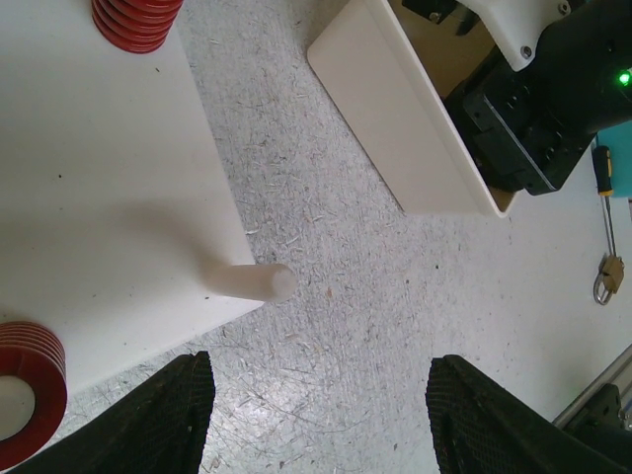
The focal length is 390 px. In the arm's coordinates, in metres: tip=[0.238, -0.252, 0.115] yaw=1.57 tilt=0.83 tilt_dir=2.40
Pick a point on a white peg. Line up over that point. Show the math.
White peg: pixel (247, 283)
Going straight down, the gripper lands at: (201, 339)
Offset right in the image ~ 0.001 m
Offset up in the image ~ 0.024 m
Image right, in the arm's axes = (cos(yaw), sin(yaw)) = (cos(1.57), sin(1.57)) = (0.001, 1.000)
Image up, in the arm's axes = (-sin(yaw), cos(yaw)) = (-1.000, 0.001)
Move = offset right * image right + offset up * image up = 0.001 * (0.001, 1.000) + 0.024 * (-1.000, 0.001) = (-0.024, 0.001) m
Target = tip + move = (0.238, -0.252) + (-0.024, 0.001) = (0.214, -0.251) m
Distance to move = sqrt((-0.024)**2 + 0.001**2) = 0.024 m
Lined up before the move (within 0.02 m)? 0.024 >= 0.02, so no
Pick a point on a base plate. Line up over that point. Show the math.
Base plate: pixel (99, 198)
Going straight down, the gripper lands at: (201, 339)
Offset right in the image ~ -0.044 m
Offset up in the image ~ 0.058 m
Image right, in the arm's axes = (cos(yaw), sin(yaw)) = (cos(1.57), sin(1.57)) = (0.001, 1.000)
Image up, in the arm's axes = (-sin(yaw), cos(yaw)) = (-1.000, 0.001)
Move = offset right * image right + offset up * image up = -0.044 * (0.001, 1.000) + 0.058 * (-1.000, 0.001) = (-0.058, -0.044) m
Target = tip + move = (0.238, -0.252) + (-0.058, -0.044) = (0.180, -0.296) m
Distance to move = sqrt((-0.058)**2 + (-0.044)**2) = 0.073 m
Lined up before the move (within 0.02 m)? 0.073 >= 0.02, so no
